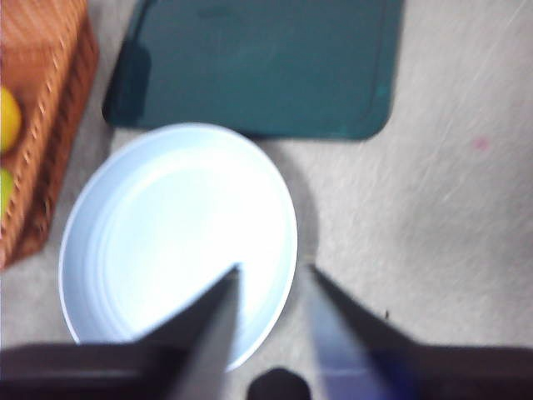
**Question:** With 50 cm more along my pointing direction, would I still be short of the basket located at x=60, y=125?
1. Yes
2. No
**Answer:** 2.

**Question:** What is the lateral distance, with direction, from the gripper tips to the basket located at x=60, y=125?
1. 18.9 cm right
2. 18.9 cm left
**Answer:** 2.

